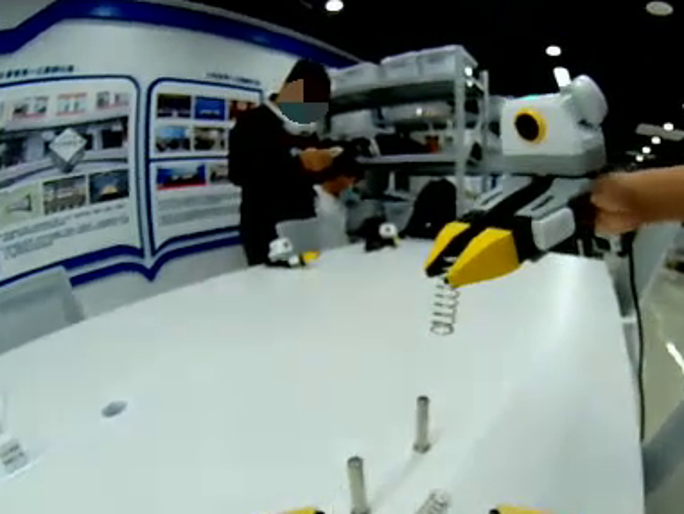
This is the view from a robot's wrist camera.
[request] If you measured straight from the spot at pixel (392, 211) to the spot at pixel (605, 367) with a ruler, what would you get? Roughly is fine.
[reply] Around 2.3 metres
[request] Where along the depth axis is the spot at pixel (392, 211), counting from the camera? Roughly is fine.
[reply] Around 2.7 metres
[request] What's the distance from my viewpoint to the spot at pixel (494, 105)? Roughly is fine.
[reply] Around 3.1 metres
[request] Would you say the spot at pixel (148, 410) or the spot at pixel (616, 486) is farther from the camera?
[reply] The spot at pixel (148, 410)
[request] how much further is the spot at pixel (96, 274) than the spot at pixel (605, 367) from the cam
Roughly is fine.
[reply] Around 1.4 metres
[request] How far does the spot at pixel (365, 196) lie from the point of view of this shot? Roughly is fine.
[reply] Around 2.9 metres
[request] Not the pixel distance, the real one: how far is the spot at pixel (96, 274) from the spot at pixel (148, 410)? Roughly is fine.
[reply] Around 1.9 metres
